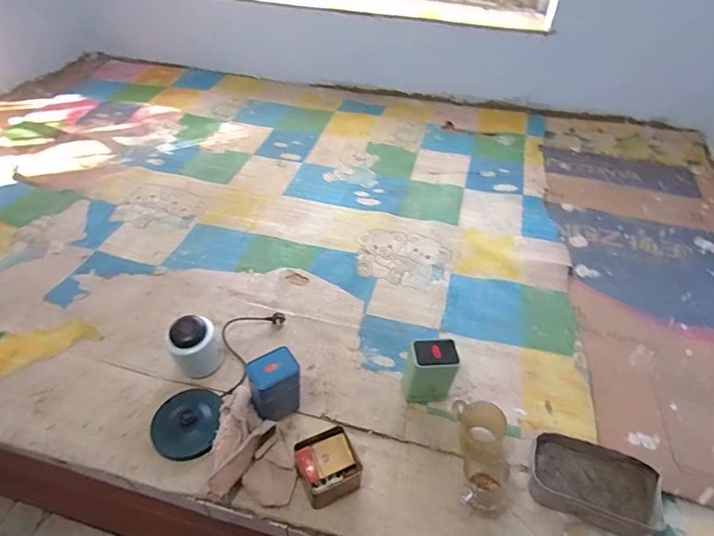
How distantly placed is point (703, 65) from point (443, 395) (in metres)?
1.558

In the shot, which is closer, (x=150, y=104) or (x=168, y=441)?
(x=168, y=441)

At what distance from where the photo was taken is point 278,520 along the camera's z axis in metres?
0.711

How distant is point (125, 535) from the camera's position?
119.6 centimetres

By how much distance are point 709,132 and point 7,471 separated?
2.545 metres

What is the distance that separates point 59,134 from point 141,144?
10.98 inches

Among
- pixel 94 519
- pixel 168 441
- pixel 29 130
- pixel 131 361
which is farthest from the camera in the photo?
pixel 29 130

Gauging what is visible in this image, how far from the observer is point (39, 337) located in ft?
3.015

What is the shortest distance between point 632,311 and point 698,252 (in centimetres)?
33.4

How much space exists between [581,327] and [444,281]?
0.334 meters

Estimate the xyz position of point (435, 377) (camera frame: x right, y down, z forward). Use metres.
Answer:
(0.147, 0.205, 0.799)

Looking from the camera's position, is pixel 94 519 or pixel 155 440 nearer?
pixel 155 440

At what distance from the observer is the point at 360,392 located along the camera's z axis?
878 millimetres

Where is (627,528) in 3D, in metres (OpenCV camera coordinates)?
(0.438, 0.422, 0.690)

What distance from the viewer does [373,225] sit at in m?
1.250

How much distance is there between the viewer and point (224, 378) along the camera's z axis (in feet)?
2.936

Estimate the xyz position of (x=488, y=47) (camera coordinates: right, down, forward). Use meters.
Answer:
(0.521, -0.876, 1.697)

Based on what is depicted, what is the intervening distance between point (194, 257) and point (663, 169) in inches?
60.40

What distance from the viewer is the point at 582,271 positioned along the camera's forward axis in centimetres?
112.4

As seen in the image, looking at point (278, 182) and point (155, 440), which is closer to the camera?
point (155, 440)

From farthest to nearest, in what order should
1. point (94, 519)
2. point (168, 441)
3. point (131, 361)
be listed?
1. point (94, 519)
2. point (131, 361)
3. point (168, 441)

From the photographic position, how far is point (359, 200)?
52.84 inches

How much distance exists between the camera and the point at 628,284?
110.5 centimetres
